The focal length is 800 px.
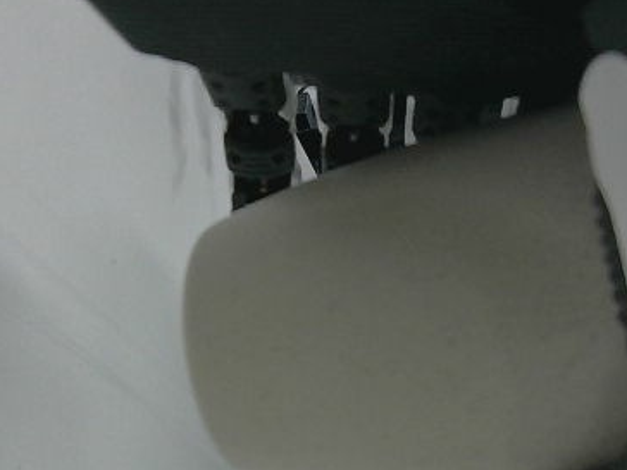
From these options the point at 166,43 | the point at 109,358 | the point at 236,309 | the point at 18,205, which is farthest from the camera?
the point at 109,358

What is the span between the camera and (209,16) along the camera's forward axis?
9.4cm

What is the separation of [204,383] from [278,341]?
1.8cm

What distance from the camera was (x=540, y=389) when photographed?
4.10 inches

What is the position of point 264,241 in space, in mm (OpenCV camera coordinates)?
(-8, 1, 130)

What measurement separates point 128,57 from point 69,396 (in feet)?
0.717

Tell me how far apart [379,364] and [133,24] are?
5.6 cm

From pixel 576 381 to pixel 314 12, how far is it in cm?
5.7

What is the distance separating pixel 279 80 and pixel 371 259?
0.136 feet

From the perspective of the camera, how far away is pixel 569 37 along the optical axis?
0.092 metres

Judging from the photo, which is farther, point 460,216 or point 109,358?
point 109,358

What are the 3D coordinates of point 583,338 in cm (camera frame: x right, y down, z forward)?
(3.5, 1.3, 10.1)

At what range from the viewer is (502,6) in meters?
0.087

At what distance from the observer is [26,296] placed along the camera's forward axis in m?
0.343

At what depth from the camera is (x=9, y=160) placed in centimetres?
35.1

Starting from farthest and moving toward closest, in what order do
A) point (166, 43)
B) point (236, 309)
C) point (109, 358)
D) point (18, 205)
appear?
point (109, 358) > point (18, 205) > point (236, 309) > point (166, 43)

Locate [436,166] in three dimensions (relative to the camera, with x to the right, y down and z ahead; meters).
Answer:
(0.018, -0.010, 0.118)

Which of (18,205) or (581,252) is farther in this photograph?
(18,205)

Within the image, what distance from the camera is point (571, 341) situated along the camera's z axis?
4.01 inches

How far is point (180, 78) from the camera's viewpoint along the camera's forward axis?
558 millimetres

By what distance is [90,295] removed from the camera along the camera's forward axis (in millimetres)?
391

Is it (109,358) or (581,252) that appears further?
(109,358)

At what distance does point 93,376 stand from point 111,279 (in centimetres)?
5.6
